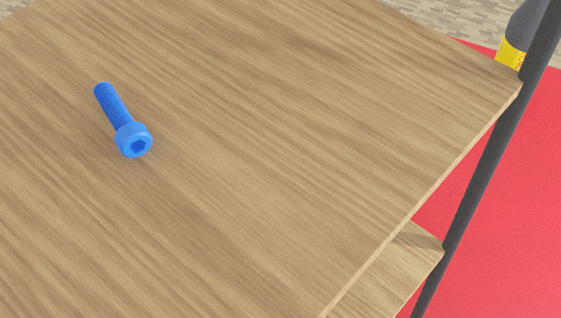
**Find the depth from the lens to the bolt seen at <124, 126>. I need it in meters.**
0.248 meters

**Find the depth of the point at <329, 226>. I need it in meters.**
0.232 meters

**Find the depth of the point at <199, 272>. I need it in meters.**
0.221 meters

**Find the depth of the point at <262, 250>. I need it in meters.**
0.226 meters

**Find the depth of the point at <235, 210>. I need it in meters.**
0.238 meters

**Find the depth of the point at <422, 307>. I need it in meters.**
0.516 meters

